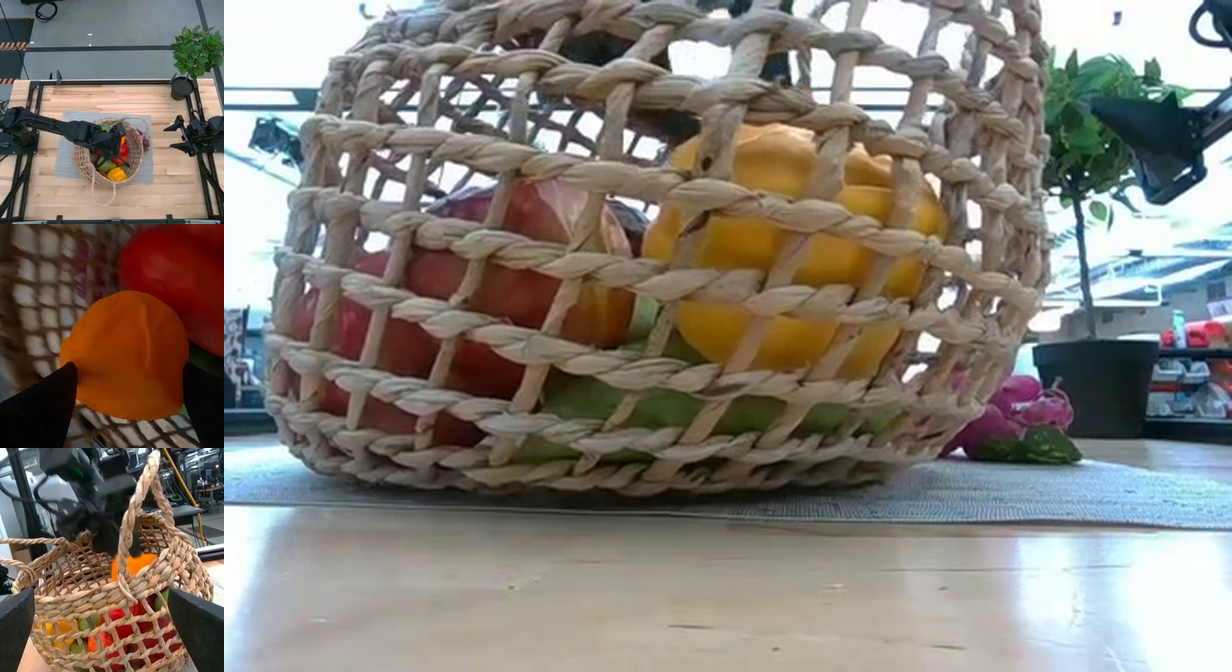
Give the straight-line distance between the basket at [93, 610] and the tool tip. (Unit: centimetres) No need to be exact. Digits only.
9

